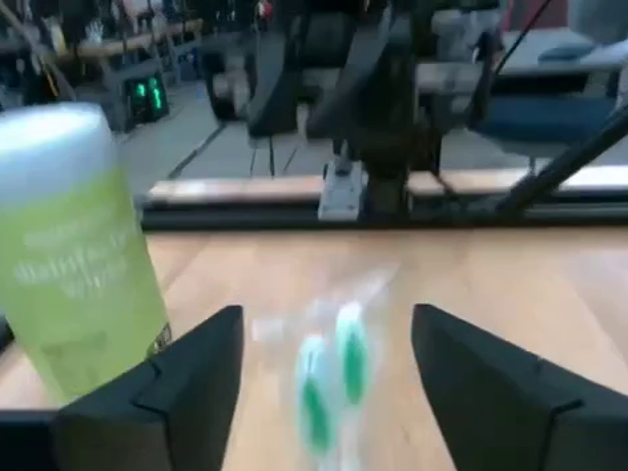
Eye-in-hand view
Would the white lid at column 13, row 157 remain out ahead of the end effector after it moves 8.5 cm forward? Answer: Yes
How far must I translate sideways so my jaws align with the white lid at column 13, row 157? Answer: Best guess: 15.6 cm left.
